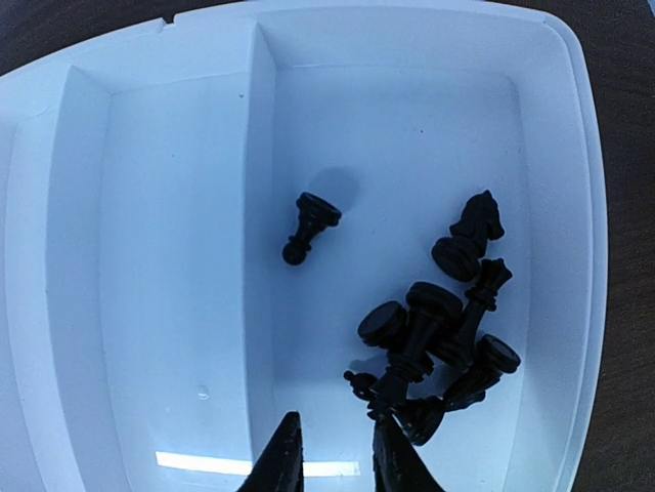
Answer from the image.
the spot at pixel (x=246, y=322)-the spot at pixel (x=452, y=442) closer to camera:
spot at pixel (x=246, y=322)
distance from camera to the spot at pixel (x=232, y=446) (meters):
0.12
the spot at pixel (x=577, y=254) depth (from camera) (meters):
0.09
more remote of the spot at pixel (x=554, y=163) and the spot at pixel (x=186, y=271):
spot at pixel (x=186, y=271)
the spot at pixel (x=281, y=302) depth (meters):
0.12
